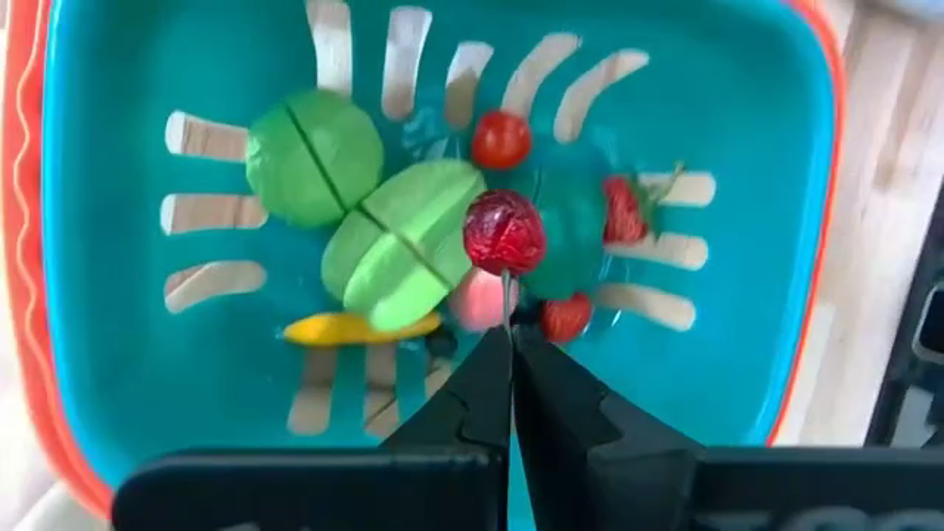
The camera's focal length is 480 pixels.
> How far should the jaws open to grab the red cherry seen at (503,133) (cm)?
2.4 centimetres
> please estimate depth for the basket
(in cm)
15.5 centimetres
